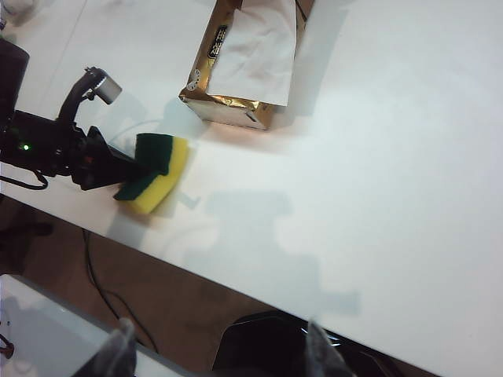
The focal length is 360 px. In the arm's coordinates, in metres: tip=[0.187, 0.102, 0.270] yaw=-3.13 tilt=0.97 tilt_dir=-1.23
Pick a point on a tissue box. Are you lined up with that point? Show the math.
Tissue box: at (222, 109)
Where the gripper would land, going straight down: (372, 323)
Offset right in the picture ≈ -0.130 m
Offset up in the picture ≈ 0.214 m
Picture right, in the arm's axes = (cos(yaw), sin(yaw)) = (cos(-3.13), sin(-3.13)) = (-1.000, -0.012)
Picture up, in the arm's axes = (-sin(yaw), cos(yaw)) = (0.012, -1.000)
Move = offset right * picture right + offset up * picture up = -0.130 * (-1.000, -0.012) + 0.214 * (0.012, -1.000) = (0.133, -0.212) m
New position = tip + move = (0.187, 0.102) + (0.133, -0.212) = (0.320, -0.110) m
Length of the move = sqrt(0.133^2 + (-0.212)^2) = 0.250 m
Lined up (within 0.02 m)? 0.250 >= 0.02, so no
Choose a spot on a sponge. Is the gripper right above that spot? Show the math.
Sponge: at (159, 152)
Where the gripper would land, going straight down: (372, 323)
Offset right in the picture ≈ -0.233 m
Offset up in the picture ≈ 0.191 m
Picture right, in the arm's axes = (cos(yaw), sin(yaw)) = (cos(-3.13), sin(-3.13)) = (-1.000, -0.012)
Picture up, in the arm's axes = (-sin(yaw), cos(yaw)) = (0.012, -1.000)
Move = offset right * picture right + offset up * picture up = -0.233 * (-1.000, -0.012) + 0.191 * (0.012, -1.000) = (0.235, -0.188) m
New position = tip + move = (0.187, 0.102) + (0.235, -0.188) = (0.422, -0.086) m
Length of the move = sqrt(0.235^2 + (-0.188)^2) = 0.301 m
Lined up (within 0.02 m)? 0.301 >= 0.02, so no
